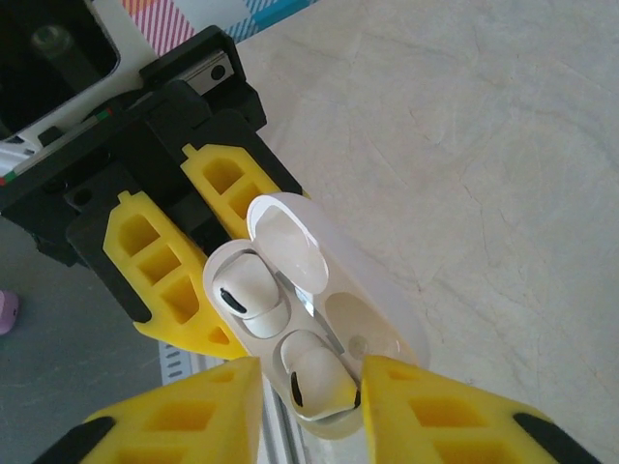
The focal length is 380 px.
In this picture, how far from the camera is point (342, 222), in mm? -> 413mm
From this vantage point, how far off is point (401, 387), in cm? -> 7.3cm
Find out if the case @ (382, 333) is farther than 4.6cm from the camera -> yes
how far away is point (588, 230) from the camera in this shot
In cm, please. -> 33.2cm
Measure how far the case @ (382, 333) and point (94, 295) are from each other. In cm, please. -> 51.0cm
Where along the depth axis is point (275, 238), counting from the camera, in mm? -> 100mm
